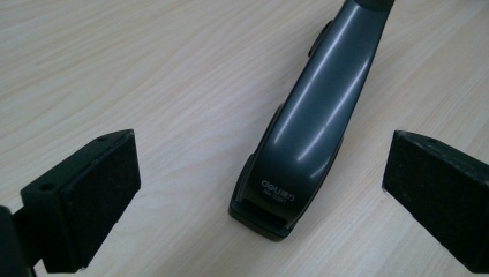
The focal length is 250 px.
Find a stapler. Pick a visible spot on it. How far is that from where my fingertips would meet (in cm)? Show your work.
Where the fingertips would meet: pixel (266, 143), depth ~ 11.2 cm
Stapler: pixel (287, 165), depth ~ 13.9 cm
Ahead = object depth - fingertip depth = 13.9 - 11.2 = 2.7 cm
Right of the fingertips ~ 1.4 cm
Down from the fingertips ~ 1.3 cm
Straight-line distance = sqrt(ahead**2 + right**2 + down**2) = sqrt(2.7**2 + 1.4**2 + 1.3**2) = 3.3 cm
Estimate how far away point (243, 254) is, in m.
0.17
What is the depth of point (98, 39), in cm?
24.7
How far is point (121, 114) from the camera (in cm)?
21.3
